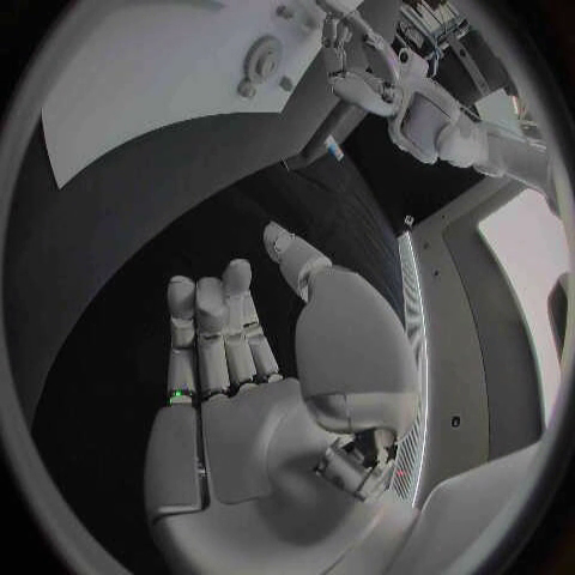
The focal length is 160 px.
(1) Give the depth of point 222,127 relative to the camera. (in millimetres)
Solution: 207 millimetres
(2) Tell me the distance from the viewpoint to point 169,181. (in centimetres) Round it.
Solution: 20 centimetres
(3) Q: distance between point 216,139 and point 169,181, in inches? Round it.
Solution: 4 inches
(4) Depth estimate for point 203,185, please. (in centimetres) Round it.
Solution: 29 centimetres
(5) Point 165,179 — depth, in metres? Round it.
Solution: 0.19 metres
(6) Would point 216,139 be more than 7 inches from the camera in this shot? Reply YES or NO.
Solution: YES
